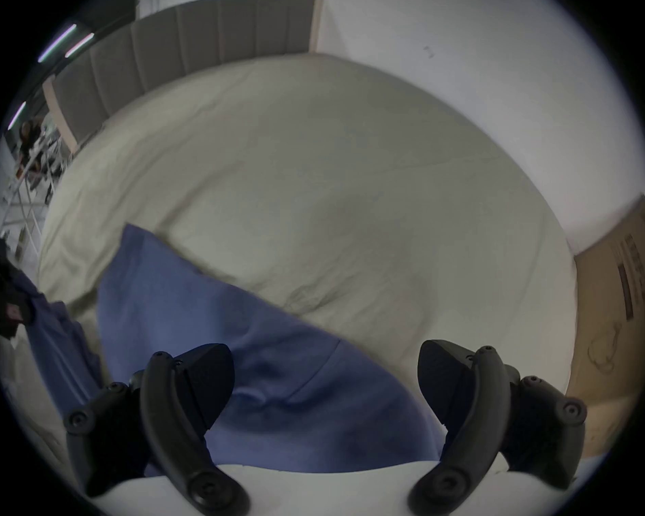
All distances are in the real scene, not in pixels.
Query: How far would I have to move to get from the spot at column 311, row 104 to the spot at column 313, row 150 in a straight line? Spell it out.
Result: one hundred thirty-seven millimetres
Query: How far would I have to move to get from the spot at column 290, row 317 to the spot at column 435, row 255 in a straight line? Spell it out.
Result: one hundred thirty-three millimetres
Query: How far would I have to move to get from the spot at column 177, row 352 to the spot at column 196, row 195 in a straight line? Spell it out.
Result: one hundred thirty-four millimetres
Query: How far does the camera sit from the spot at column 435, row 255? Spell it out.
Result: one hundred fifty-six millimetres
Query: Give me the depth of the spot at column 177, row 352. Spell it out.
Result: ninety-three millimetres
